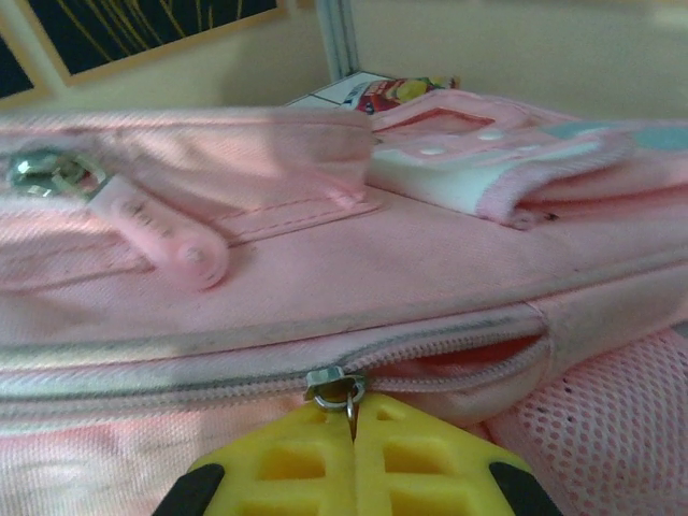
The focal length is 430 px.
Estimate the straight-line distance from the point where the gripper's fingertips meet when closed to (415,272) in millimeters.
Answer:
35

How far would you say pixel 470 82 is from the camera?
1.781 ft

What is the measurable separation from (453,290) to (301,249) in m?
0.038

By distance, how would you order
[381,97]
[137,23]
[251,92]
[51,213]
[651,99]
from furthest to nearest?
[251,92] > [137,23] > [381,97] > [651,99] > [51,213]

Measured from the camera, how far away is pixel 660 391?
106 millimetres

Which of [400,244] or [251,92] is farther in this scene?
[251,92]

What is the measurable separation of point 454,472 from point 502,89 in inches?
21.15

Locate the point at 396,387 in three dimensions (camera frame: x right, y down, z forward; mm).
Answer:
(10, 25, 85)

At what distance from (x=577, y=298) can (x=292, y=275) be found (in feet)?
0.211

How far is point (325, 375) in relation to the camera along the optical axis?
0.077 meters

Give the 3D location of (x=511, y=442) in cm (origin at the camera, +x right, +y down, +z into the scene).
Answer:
(4.1, 4.4, 10.2)

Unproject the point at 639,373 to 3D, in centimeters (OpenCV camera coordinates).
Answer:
(7.6, 2.8, 10.8)

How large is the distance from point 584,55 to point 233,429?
0.488 metres

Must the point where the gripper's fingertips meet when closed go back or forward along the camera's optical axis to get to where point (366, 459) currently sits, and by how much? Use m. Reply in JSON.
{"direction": "back", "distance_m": 0.029}

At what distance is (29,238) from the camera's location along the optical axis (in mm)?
92

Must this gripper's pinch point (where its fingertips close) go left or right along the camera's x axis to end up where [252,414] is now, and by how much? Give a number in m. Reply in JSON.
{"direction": "left", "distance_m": 0.020}

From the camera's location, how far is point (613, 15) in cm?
38.5

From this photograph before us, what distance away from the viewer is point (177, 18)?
572 millimetres

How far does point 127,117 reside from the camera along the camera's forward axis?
0.092 metres

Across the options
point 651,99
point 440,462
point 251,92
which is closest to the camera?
point 440,462

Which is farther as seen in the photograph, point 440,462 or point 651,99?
point 651,99

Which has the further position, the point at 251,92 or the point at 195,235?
the point at 251,92

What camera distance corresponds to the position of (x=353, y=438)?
71 millimetres

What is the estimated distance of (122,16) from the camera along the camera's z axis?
1.756 ft

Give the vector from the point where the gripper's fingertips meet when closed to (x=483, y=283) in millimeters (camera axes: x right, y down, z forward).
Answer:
(29, -30, 1)

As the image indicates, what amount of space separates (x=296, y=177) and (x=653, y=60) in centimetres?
42.1
